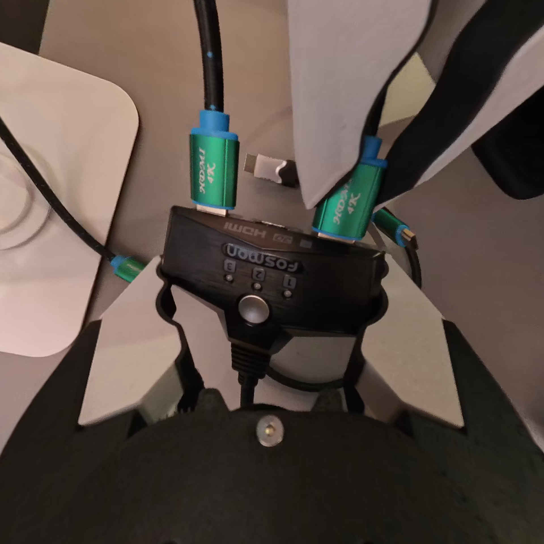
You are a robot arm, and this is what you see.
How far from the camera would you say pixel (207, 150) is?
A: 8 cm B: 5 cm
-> A
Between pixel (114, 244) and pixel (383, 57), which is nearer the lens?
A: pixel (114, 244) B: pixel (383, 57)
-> B
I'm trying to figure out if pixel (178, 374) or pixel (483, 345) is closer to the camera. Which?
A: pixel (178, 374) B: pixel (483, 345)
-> A
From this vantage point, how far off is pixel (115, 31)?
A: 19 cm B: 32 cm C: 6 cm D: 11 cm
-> A
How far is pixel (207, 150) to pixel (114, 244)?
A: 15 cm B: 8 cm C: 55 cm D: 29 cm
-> A
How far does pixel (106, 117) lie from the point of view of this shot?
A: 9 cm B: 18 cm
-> B
